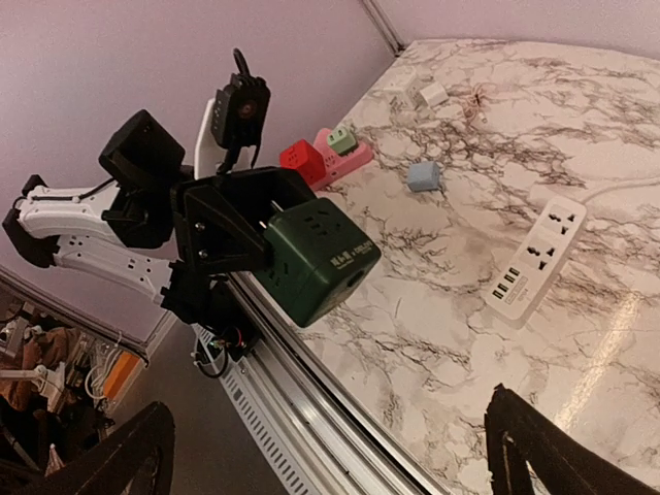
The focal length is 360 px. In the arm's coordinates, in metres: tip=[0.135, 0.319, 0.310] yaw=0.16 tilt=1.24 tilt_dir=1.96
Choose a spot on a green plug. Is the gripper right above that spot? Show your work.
Green plug: pixel (315, 258)
Where the gripper would land: (495, 459)
Gap right in the image ≈ -0.031 m
Gap up in the image ≈ 0.102 m
Image right, in the arm's axes = (cos(yaw), sin(yaw)) = (cos(0.16), sin(0.16)) = (0.987, 0.159)
Image up, in the arm's axes = (-sin(yaw), cos(yaw)) = (-0.159, 0.987)
Move = gap right × image right + gap up × image up = -0.031 × (0.987, 0.159) + 0.102 × (-0.159, 0.987) = (-0.047, 0.096) m
Goal = tip + move = (0.135, 0.319) + (-0.047, 0.096) = (0.088, 0.415) m
Length of the move = √((-0.047)² + 0.096²) = 0.107 m
Lined up (within 0.02 m)? 0.107 ≥ 0.02, so no
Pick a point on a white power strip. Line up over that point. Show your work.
White power strip: pixel (536, 258)
Where the gripper would land: (495, 459)
Gap right in the image ≈ 0.101 m
Gap up in the image ≈ 0.186 m
Image right, in the arm's axes = (cos(yaw), sin(yaw)) = (cos(0.16), sin(0.16)) = (0.987, 0.159)
Image up, in the arm's axes = (-sin(yaw), cos(yaw)) = (-0.159, 0.987)
Move = gap right × image right + gap up × image up = 0.101 × (0.987, 0.159) + 0.186 × (-0.159, 0.987) = (0.070, 0.200) m
Goal = tip + move = (0.135, 0.319) + (0.070, 0.200) = (0.205, 0.519) m
Length of the move = √(0.070² + 0.200²) = 0.212 m
Lined up already (within 0.02 m)? 0.212 ≥ 0.02, so no
